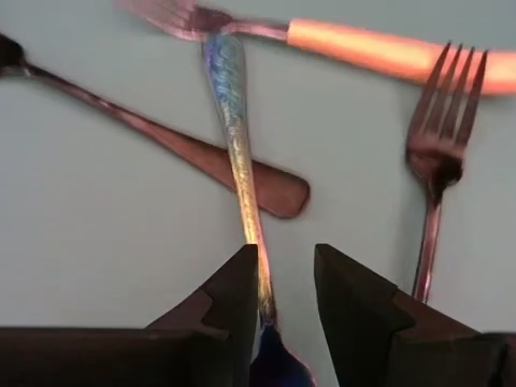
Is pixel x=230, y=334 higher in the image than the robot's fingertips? no
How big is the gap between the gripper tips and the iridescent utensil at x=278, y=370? ~3.5 centimetres
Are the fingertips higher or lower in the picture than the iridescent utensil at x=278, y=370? higher
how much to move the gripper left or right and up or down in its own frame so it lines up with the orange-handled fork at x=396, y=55 5.7 centimetres to the right and 6.2 centimetres up
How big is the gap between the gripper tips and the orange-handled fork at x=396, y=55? ~11.4 centimetres
